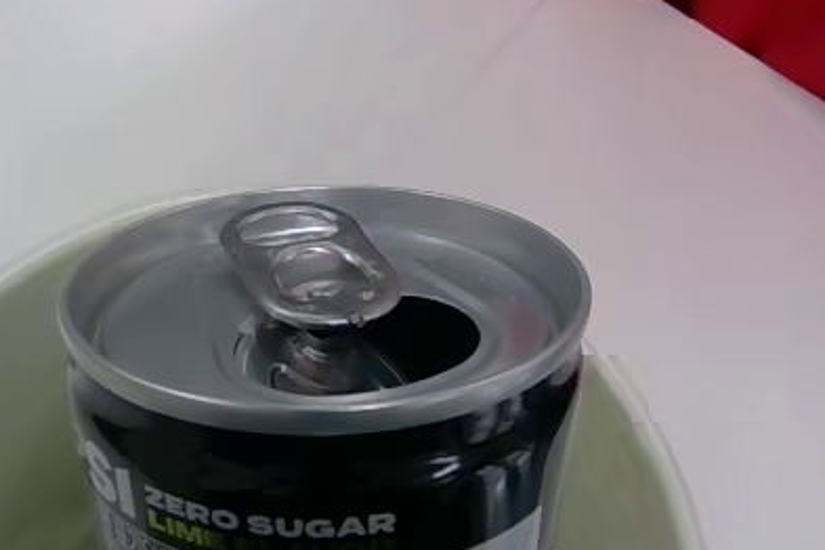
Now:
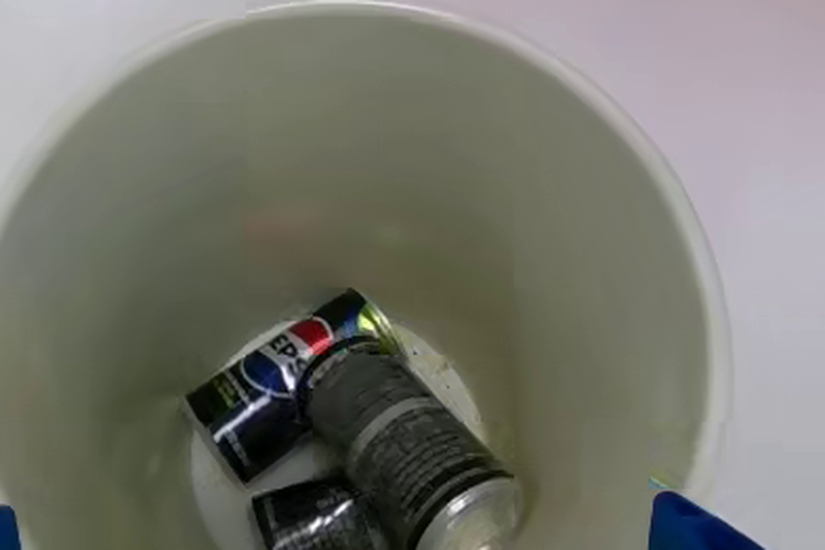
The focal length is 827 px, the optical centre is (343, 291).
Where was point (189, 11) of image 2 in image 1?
[206, 103]
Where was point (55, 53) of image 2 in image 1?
[57, 114]
